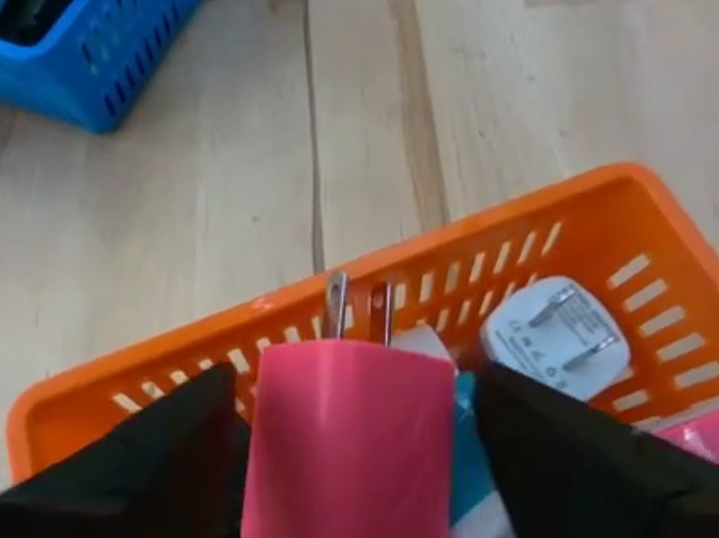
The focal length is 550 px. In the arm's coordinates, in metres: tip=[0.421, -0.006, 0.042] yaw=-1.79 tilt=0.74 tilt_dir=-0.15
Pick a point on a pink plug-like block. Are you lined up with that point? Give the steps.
Pink plug-like block: at (349, 454)
Going straight down, the gripper lands at: (360, 381)
Offset right in the image ≈ -0.003 m
Offset up in the image ≈ -0.015 m
Image right, in the arm's axes = (cos(yaw), sin(yaw)) = (cos(-1.79), sin(-1.79)) = (-0.217, -0.976)
Image up, in the arm's axes = (-sin(yaw), cos(yaw)) = (0.976, -0.217)
Move = offset right · image right + offset up · image up = -0.003 · (-0.217, -0.976) + (-0.015) · (0.976, -0.217) = (-0.014, 0.006) m
Goal = tip + move = (0.421, -0.006) + (-0.014, 0.006) = (0.407, 0.000) m
Distance to move = √((-0.014)² + 0.006²) = 0.015 m
Lined up (within 0.02 m)? 0.015 < 0.02, so yes
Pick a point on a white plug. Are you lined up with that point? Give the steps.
White plug: at (545, 335)
Going straight down, the gripper lands at: (360, 381)
Offset right in the image ≈ 0.044 m
Offset up in the image ≈ 0.014 m
Image right, in the arm's axes = (cos(yaw), sin(yaw)) = (cos(-1.79), sin(-1.79)) = (-0.217, -0.976)
Image up, in the arm's axes = (-sin(yaw), cos(yaw)) = (0.976, -0.217)
Move = offset right · image right + offset up · image up = 0.044 · (-0.217, -0.976) + 0.014 · (0.976, -0.217) = (0.004, -0.046) m
Goal = tip + move = (0.421, -0.006) + (0.004, -0.046) = (0.425, -0.052) m
Distance to move = √(0.004² + (-0.046)²) = 0.046 m
Lined up (within 0.02 m)? 0.046 ≥ 0.02, so no
